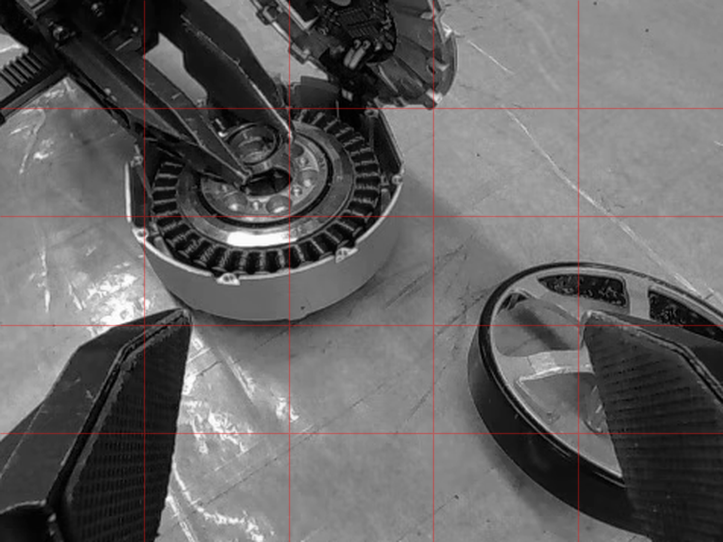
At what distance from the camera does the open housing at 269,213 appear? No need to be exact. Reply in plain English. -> The range from the camera to the open housing at 269,213 is 19 centimetres.
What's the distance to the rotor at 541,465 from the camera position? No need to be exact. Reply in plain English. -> The distance from the camera to the rotor at 541,465 is 15 centimetres.
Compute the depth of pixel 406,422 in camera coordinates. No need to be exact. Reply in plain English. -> Pixel 406,422 has a depth from the camera of 18 centimetres.
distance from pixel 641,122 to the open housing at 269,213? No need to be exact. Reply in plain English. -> The distance from pixel 641,122 to the open housing at 269,213 is 16 centimetres.
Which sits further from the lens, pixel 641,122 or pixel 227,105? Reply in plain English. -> Comparing pixel 227,105 with pixel 641,122, the object at greater depth is pixel 641,122.
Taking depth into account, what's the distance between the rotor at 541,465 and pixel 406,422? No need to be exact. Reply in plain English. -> Pixel 406,422 lies at a distance from the rotor at 541,465 of about 4 centimetres.
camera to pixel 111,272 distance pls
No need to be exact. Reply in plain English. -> As far as I can tell, pixel 111,272 is 21 centimetres from the camera.
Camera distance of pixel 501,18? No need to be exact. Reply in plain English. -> The z-distance from the camera to pixel 501,18 is 29 centimetres.
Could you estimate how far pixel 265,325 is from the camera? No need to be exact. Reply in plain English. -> The camera depth at pixel 265,325 is 20 centimetres.
